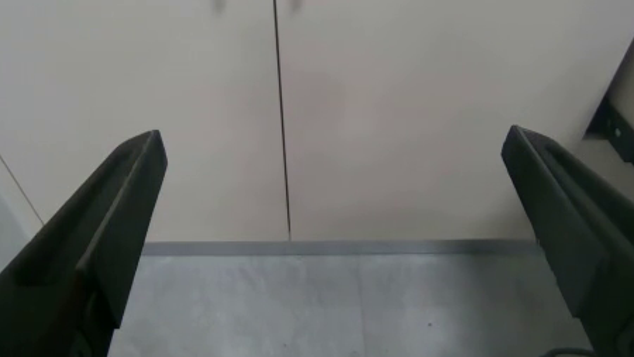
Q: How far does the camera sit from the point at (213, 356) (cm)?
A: Roughly 74.0 cm.
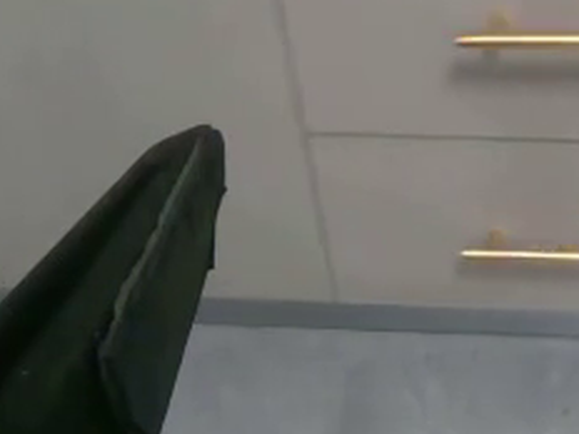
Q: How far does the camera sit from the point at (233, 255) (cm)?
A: Roughly 79.9 cm.
